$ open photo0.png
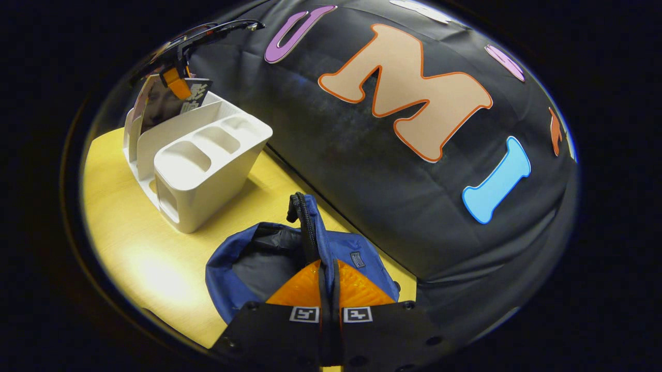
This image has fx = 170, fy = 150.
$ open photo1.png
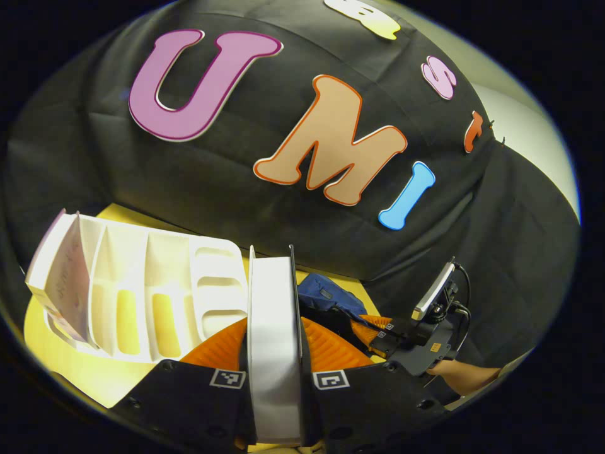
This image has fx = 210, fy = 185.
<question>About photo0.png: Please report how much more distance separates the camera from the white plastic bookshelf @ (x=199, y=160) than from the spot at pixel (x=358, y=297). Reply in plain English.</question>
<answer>With the spot at pixel (x=358, y=297) set to zero depth, the white plastic bookshelf @ (x=199, y=160) sits at 12.5 centimeters.</answer>
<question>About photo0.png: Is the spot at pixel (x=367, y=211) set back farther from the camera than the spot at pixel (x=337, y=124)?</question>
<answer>Yes.</answer>
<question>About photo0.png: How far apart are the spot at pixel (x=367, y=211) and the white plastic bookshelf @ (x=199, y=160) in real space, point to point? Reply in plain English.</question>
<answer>The 3D distance between the spot at pixel (x=367, y=211) and the white plastic bookshelf @ (x=199, y=160) comes to 45.6 centimeters.</answer>
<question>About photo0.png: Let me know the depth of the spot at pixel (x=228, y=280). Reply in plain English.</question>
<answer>The camera is separated from the spot at pixel (x=228, y=280) by 19.3 centimeters.</answer>
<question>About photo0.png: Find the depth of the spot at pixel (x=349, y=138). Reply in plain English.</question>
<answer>Looking through the camera, the spot at pixel (x=349, y=138) is about 40.1 centimeters away.</answer>
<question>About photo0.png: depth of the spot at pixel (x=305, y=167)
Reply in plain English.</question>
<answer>The estimated depth of the spot at pixel (x=305, y=167) from the camera is 50.9 centimeters.</answer>
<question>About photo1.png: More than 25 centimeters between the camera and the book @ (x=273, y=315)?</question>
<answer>No.</answer>
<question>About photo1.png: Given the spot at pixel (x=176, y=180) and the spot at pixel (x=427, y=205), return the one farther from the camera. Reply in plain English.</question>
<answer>Of the pair the spot at pixel (x=176, y=180) and the spot at pixel (x=427, y=205), the one farther out is the spot at pixel (x=427, y=205).</answer>
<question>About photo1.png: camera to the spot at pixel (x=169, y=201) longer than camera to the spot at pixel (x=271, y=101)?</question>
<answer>Yes.</answer>
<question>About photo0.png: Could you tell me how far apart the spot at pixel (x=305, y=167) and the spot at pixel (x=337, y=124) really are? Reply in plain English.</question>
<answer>The straight-line distance between the spot at pixel (x=305, y=167) and the spot at pixel (x=337, y=124) is 18.7 centimeters.</answer>
